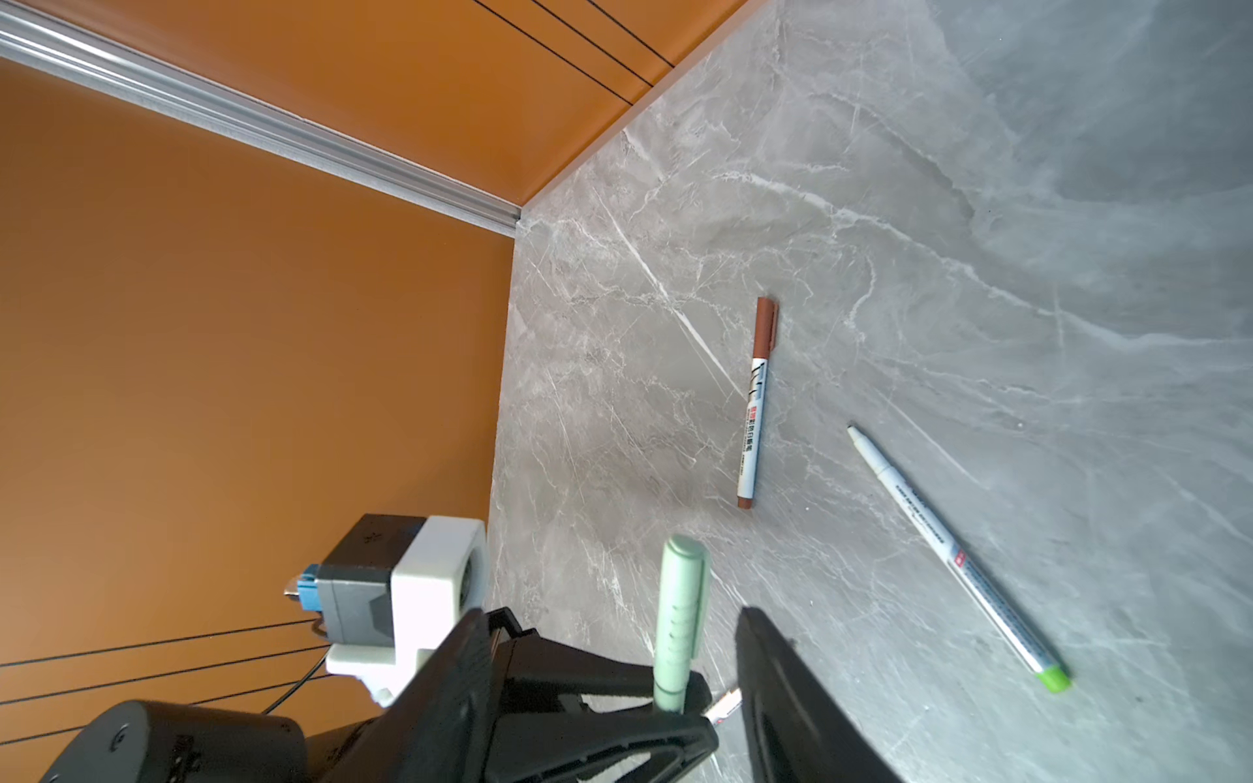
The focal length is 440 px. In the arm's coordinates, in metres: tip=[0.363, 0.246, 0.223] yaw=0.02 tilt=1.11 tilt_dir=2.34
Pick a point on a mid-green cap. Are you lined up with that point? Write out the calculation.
Mid-green cap: at (1054, 678)
Going straight down, the gripper lands at: (954, 565)
Error right in the picture ≈ 0.027 m
Error up in the picture ≈ -0.038 m
Picture right, in the arm's axes = (cos(yaw), sin(yaw)) = (cos(0.02), sin(0.02)) = (1.000, 0.020)
Picture up, in the arm's axes = (-sin(yaw), cos(yaw)) = (-0.020, 1.000)
Move = error right × picture right + error up × picture up = 0.027 × (1.000, 0.020) + (-0.038) × (-0.020, 1.000) = (0.028, -0.037) m
New position = tip + move = (0.363, 0.246) + (0.028, -0.037) = (0.391, 0.209) m
Length of the move = √(0.028² + (-0.037)²) = 0.046 m
Lined up (within 0.02 m)? 0.046 ≥ 0.02, so no
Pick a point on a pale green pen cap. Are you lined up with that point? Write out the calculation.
Pale green pen cap: at (685, 556)
Going straight down, the gripper lands at: (954, 565)
Error right in the picture ≈ -0.019 m
Error up in the picture ≈ 0.010 m
Picture right, in the arm's axes = (cos(yaw), sin(yaw)) = (cos(0.02), sin(0.02)) = (1.000, 0.020)
Picture up, in the arm's axes = (-sin(yaw), cos(yaw)) = (-0.020, 1.000)
Move = error right × picture right + error up × picture up = -0.019 × (1.000, 0.020) + 0.010 × (-0.020, 1.000) = (-0.019, 0.010) m
New position = tip + move = (0.363, 0.246) + (-0.019, 0.010) = (0.344, 0.256) m
Length of the move = √((-0.019)² + 0.010²) = 0.021 m
Lined up (within 0.02 m)? 0.021 ≥ 0.02, so no
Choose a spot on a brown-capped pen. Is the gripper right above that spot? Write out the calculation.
Brown-capped pen: at (767, 311)
Going straight down, the gripper lands at: (954, 565)
Error right in the picture ≈ -0.086 m
Error up in the picture ≈ 0.150 m
Picture right, in the arm's axes = (cos(yaw), sin(yaw)) = (cos(0.02), sin(0.02)) = (1.000, 0.020)
Picture up, in the arm's axes = (-sin(yaw), cos(yaw)) = (-0.020, 1.000)
Move = error right × picture right + error up × picture up = -0.086 × (1.000, 0.020) + 0.150 × (-0.020, 1.000) = (-0.089, 0.148) m
New position = tip + move = (0.363, 0.246) + (-0.089, 0.148) = (0.274, 0.394) m
Length of the move = √((-0.089)² + 0.148²) = 0.173 m
Lined up (within 0.02 m)? 0.173 ≥ 0.02, so no
